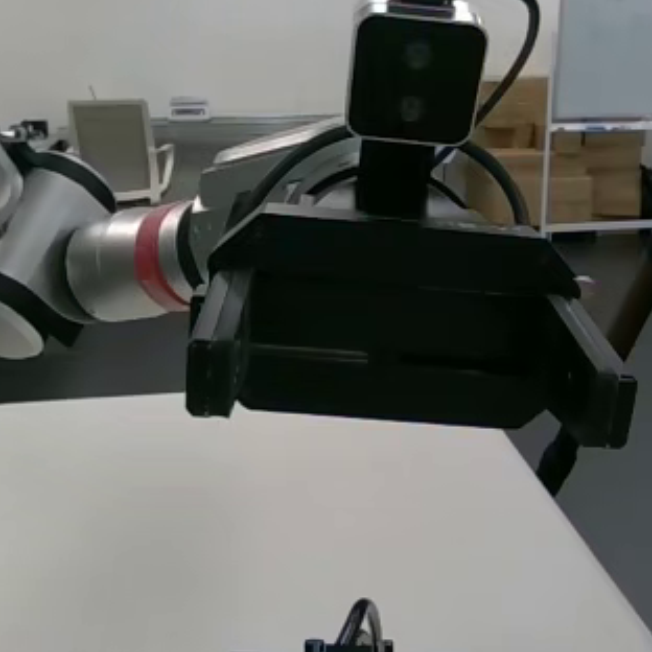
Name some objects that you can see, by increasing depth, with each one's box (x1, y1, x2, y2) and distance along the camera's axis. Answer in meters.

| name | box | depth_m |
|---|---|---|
| white office chair | [69, 100, 176, 205] | 4.406 |
| cardboard box | [552, 132, 585, 157] | 5.029 |
| cardboard box | [466, 148, 593, 224] | 5.060 |
| cardboard box | [581, 132, 644, 173] | 5.085 |
| cardboard box | [479, 75, 548, 130] | 5.132 |
| cardboard box | [589, 169, 642, 219] | 5.167 |
| cardboard box | [474, 123, 537, 150] | 5.200 |

